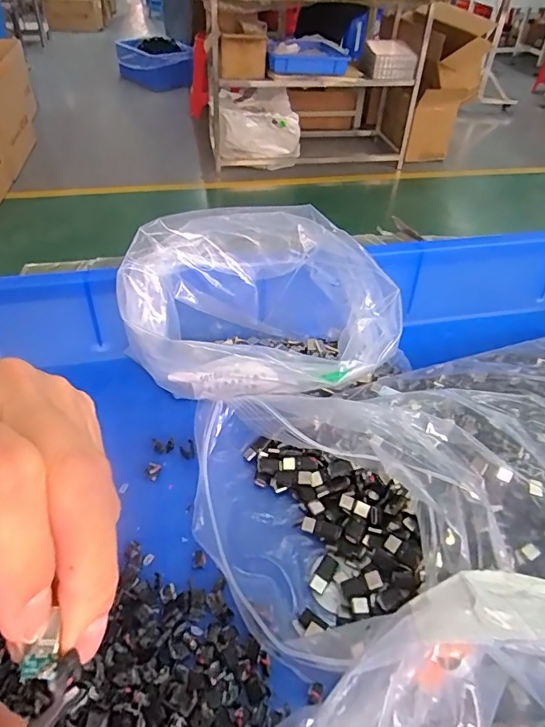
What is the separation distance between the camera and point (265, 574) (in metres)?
0.272

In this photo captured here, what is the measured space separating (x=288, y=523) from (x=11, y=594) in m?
0.191

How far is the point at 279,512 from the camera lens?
29.9 cm

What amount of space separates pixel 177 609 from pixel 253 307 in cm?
17.8

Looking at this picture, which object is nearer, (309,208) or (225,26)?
(309,208)

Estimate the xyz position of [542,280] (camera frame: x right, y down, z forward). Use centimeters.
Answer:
(23.1, -7.3, 42.6)

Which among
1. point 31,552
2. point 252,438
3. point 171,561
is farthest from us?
point 252,438

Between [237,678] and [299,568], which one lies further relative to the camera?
[299,568]

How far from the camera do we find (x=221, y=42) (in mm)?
2221

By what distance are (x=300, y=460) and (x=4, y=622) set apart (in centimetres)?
20.0

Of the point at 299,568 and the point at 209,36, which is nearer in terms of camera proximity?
the point at 299,568

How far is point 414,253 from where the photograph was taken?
376mm

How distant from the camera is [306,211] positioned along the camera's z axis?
30.2cm

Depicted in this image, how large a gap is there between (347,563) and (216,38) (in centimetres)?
259.9

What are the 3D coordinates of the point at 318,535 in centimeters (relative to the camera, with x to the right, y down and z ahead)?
(2.5, 9.2, 28.5)

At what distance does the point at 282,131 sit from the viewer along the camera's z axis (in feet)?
8.051

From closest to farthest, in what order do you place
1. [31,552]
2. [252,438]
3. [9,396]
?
1. [31,552]
2. [9,396]
3. [252,438]

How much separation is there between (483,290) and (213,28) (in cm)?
242.8

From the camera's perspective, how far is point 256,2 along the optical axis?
1.987 meters

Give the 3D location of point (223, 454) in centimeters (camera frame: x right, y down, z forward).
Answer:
(-3.0, 5.4, 31.4)

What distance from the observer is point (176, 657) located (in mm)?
240

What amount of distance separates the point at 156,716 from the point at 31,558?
135 millimetres

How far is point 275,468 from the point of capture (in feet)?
1.005
